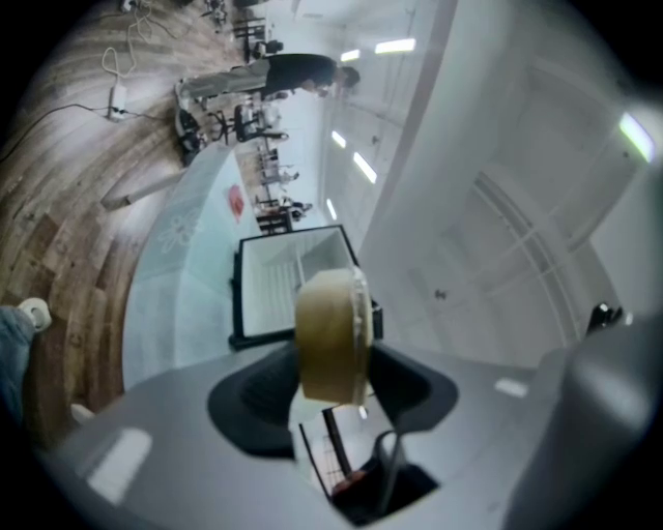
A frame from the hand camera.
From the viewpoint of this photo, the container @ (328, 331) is 0.10 m away.
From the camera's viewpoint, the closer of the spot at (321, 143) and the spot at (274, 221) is the spot at (274, 221).
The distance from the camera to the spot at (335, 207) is 5.09 m.
